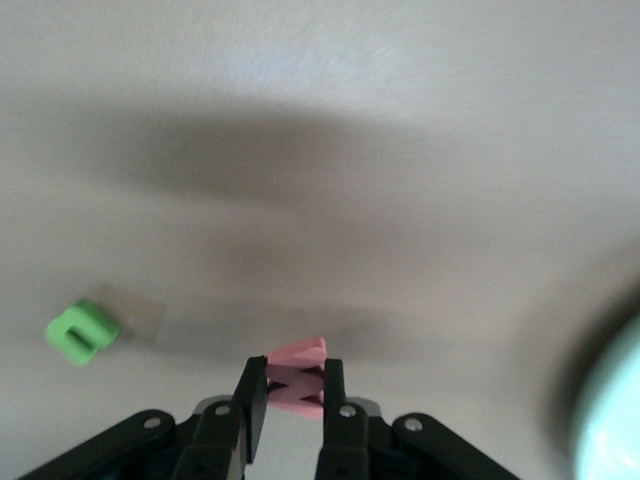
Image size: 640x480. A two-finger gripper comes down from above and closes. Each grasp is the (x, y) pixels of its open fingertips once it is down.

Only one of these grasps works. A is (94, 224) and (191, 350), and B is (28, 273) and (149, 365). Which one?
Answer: B

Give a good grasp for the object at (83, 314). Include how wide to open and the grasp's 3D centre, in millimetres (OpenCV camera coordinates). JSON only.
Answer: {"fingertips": [[53, 355], [118, 299]], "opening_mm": 46, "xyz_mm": [-111, 40, 179]}

